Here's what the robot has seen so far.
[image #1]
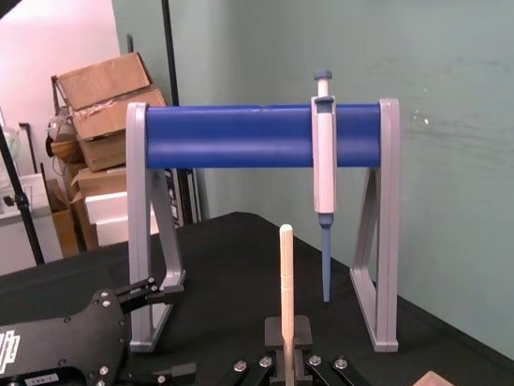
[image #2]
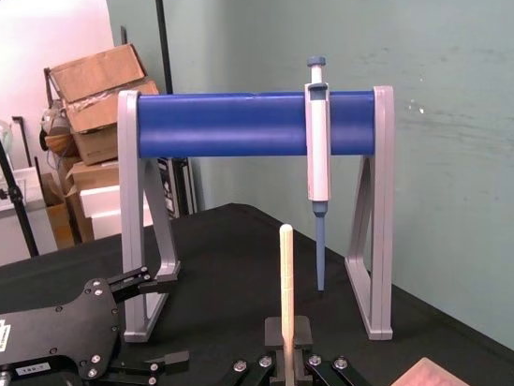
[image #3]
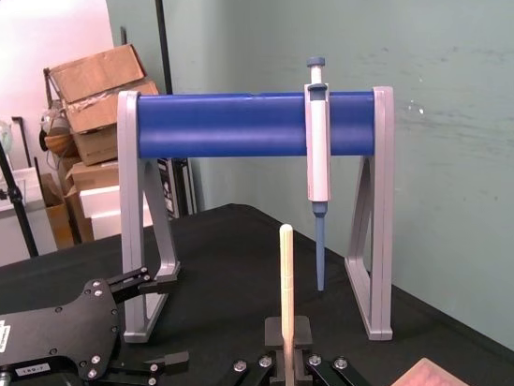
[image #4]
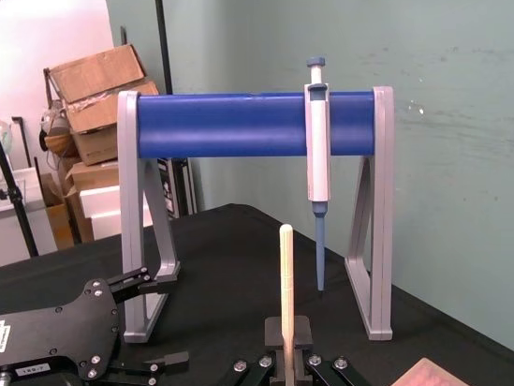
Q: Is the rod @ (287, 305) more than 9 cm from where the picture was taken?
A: Yes.
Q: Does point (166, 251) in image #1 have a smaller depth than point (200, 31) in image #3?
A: Yes.
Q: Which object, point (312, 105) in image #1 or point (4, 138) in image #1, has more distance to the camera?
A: Point (4, 138) in image #1.
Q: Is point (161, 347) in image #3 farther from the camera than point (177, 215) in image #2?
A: No.
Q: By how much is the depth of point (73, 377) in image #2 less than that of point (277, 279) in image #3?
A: 15.3 cm.
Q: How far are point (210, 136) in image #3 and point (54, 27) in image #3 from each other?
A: About 229.9 cm.
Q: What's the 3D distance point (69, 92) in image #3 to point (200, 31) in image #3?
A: About 63.0 cm.
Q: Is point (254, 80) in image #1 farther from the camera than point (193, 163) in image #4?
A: No.
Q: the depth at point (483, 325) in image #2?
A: About 70.4 cm.
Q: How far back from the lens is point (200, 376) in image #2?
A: About 38.1 cm.
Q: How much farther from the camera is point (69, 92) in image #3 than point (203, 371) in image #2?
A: 116.4 cm.
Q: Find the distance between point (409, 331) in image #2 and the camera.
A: About 42.8 cm.
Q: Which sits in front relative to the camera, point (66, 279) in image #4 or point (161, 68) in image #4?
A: Point (66, 279) in image #4.
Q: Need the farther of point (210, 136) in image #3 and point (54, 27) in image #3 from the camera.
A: Point (54, 27) in image #3.
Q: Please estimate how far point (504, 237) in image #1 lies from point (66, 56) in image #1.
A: About 243.9 cm.
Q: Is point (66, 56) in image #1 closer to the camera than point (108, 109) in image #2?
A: No.
